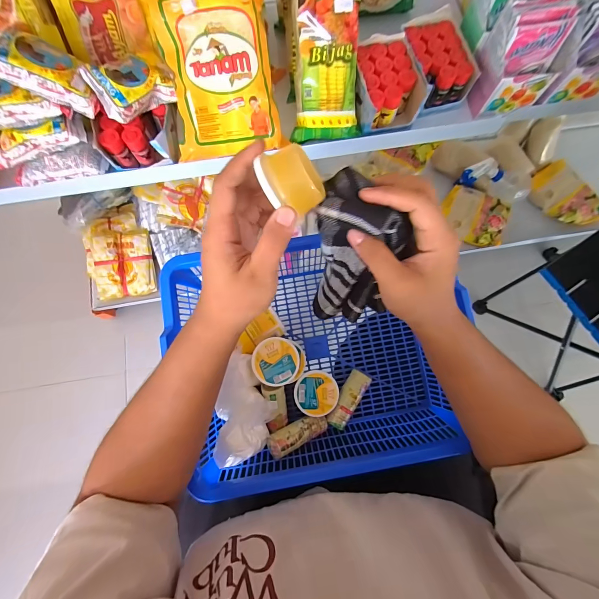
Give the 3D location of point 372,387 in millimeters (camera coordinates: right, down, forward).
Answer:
(102, 124, 421)

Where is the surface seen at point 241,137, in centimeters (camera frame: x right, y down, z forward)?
(-7.2, -20.2, 37.5)

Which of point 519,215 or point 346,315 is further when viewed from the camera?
point 519,215

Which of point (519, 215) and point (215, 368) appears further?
point (519, 215)

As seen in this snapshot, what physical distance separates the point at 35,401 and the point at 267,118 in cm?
162.9

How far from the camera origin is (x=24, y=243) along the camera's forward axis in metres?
1.307

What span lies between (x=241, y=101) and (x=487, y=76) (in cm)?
33.7

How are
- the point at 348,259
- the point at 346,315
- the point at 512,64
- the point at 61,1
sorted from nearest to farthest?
the point at 348,259 < the point at 346,315 < the point at 61,1 < the point at 512,64

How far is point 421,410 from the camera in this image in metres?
0.414

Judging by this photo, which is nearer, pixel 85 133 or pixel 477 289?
pixel 85 133

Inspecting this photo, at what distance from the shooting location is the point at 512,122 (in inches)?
35.16

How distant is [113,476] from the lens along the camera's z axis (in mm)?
259

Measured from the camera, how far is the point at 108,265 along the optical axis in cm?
77.5

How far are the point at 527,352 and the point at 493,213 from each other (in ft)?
1.318

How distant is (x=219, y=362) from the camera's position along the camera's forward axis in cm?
26.4

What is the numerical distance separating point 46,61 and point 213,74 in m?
0.178

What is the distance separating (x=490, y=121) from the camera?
45.5 centimetres

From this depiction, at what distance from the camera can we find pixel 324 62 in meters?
0.371

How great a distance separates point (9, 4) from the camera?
1.076 feet

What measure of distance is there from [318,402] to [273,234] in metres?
0.254

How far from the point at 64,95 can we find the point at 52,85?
12 millimetres

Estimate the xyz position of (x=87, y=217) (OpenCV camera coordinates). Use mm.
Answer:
(-526, -205, 750)

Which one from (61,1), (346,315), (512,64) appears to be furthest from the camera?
(512,64)
